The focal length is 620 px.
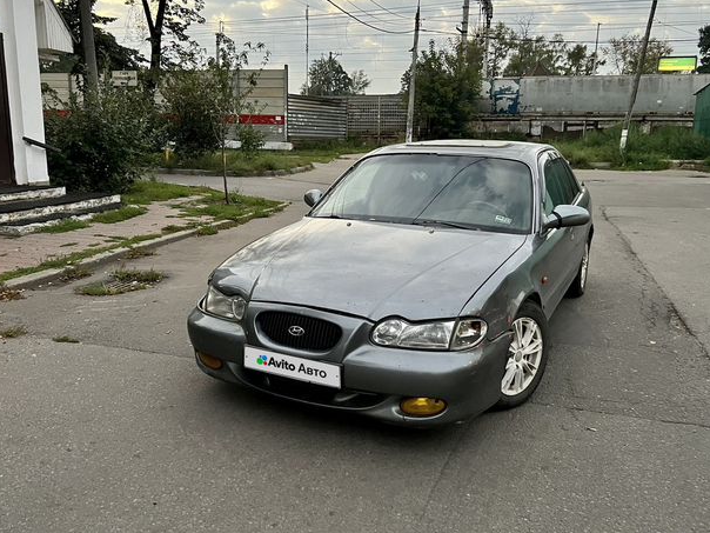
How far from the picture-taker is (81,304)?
578cm

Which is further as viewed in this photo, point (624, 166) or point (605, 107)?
point (605, 107)

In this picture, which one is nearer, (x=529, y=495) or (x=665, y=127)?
(x=529, y=495)

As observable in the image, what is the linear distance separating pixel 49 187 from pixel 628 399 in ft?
33.0

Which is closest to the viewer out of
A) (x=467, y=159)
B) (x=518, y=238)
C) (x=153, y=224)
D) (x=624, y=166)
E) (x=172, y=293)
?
(x=518, y=238)

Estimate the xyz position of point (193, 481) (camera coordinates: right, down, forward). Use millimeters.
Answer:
(-753, 1001, 2869)

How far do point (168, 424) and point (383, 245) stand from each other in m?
1.63

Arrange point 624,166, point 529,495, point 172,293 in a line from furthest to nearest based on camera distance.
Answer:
1. point 624,166
2. point 172,293
3. point 529,495

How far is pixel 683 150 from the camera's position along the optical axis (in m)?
27.8

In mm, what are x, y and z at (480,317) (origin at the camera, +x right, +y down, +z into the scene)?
(630, 254, 3136)

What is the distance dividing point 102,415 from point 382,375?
1698mm

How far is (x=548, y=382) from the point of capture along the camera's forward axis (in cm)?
412

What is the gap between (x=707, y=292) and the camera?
21.2 ft

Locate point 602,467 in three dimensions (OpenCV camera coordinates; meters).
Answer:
(1.21, 0.99, 3.08)

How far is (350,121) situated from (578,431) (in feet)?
123

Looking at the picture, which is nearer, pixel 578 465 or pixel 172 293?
pixel 578 465

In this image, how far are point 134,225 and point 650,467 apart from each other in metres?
8.71

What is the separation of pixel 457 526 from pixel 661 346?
9.89ft

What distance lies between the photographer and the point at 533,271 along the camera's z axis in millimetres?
3900

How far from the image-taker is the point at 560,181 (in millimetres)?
5463

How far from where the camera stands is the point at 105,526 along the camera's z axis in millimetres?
2543

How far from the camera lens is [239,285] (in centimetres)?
349

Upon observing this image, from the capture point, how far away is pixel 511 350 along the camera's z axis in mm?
3539
